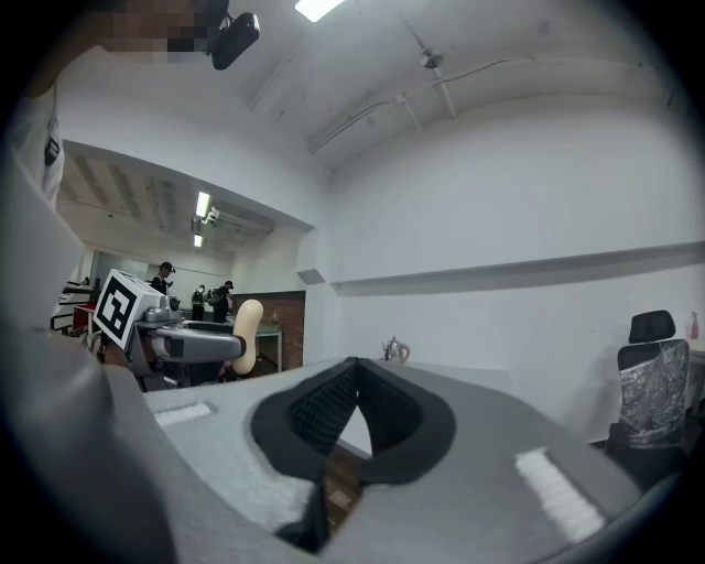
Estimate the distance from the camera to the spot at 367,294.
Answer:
The spot at 367,294 sits about 162 centimetres away.
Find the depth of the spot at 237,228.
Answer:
Its depth is about 382 centimetres.
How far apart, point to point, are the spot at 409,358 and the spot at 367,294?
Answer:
roughly 69 centimetres
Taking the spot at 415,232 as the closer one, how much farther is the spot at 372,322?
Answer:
The spot at 372,322 is farther by 30 centimetres.
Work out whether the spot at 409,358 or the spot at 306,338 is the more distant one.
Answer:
That's the spot at 306,338.
